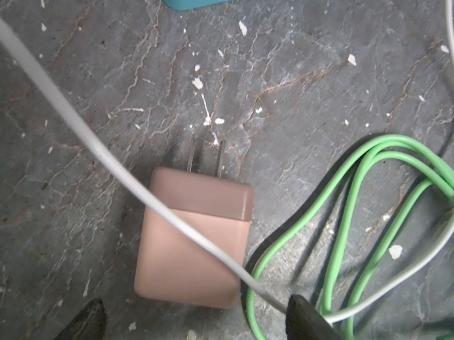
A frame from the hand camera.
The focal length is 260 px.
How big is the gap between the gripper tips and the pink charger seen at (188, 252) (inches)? Approximately 0.9 inches
